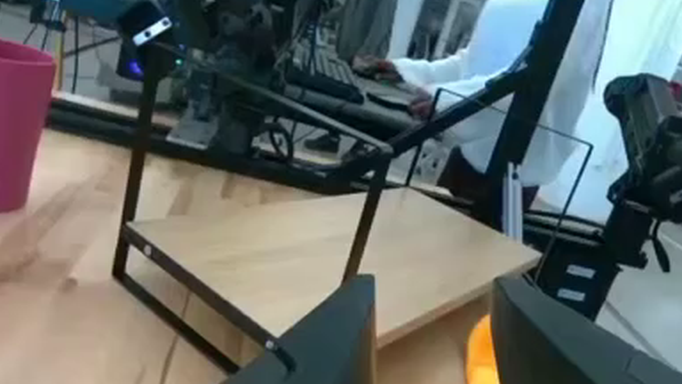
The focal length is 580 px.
depth check: the spot at (562, 352) vs the spot at (2, 104), which is farther spot at (2, 104)
please estimate depth for the spot at (157, 20)
[inches] No need to be exact. Number only. 21
Range to the spot at (15, 345) (inches)? No need to be exact. Number only. 13
